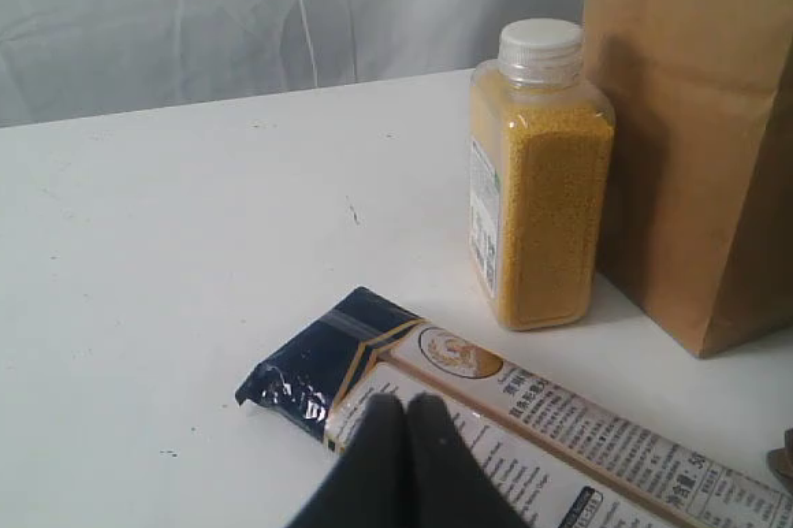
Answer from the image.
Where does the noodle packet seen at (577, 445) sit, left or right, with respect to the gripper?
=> Right for the noodle packet seen at (577, 445).
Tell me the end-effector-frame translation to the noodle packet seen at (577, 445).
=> Move the gripper 7.3 centimetres right, 9.6 centimetres down and 13.4 centimetres forward.
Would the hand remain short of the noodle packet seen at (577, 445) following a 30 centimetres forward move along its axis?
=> nope
